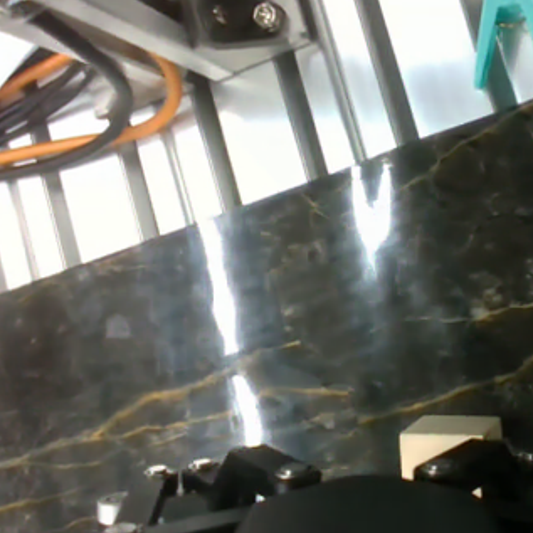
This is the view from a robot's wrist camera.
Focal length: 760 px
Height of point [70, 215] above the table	0.0 inches
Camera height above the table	11.5 inches
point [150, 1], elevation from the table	2.7 inches
